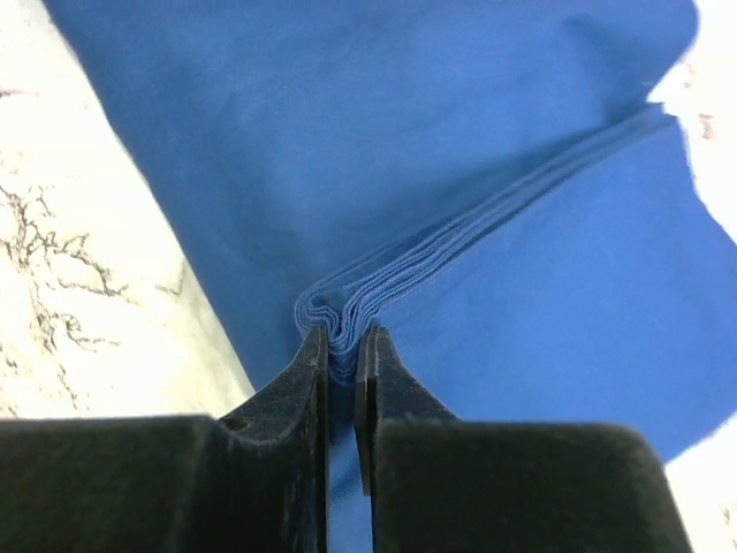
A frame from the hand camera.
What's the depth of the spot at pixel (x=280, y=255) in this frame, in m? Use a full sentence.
Seen from the camera, the spot at pixel (x=280, y=255) lies at a depth of 0.194m.
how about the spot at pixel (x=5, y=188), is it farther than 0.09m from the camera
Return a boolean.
true
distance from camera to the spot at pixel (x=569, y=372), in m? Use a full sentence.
Along the camera's viewing axis, the spot at pixel (x=569, y=372) is 0.222m out.
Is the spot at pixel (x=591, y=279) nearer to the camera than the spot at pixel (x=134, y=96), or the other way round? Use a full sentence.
Of the spot at pixel (x=134, y=96) and the spot at pixel (x=591, y=279), the one in front from the camera's view is the spot at pixel (x=134, y=96).
